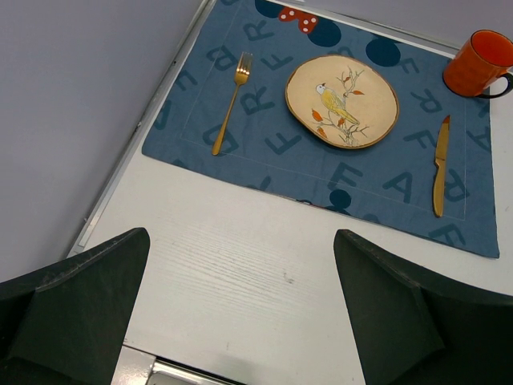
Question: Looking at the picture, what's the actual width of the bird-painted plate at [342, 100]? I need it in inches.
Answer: 7.7in

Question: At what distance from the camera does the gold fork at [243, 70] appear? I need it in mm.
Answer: 569mm

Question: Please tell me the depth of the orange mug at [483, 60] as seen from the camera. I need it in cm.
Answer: 53.8cm

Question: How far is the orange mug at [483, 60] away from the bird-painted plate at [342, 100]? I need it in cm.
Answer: 25.0cm

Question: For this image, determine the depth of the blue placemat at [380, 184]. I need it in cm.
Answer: 50.8cm

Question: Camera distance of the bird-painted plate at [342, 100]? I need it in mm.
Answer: 560mm

